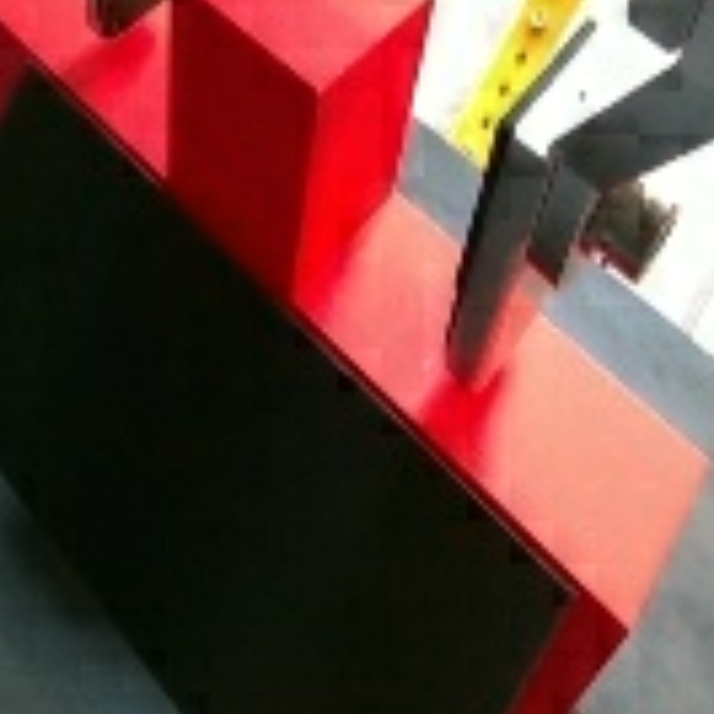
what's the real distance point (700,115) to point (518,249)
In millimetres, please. 27 millimetres
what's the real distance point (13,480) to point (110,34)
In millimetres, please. 67 millimetres
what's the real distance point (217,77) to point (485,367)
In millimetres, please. 53 millimetres
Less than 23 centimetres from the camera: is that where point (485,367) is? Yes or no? yes
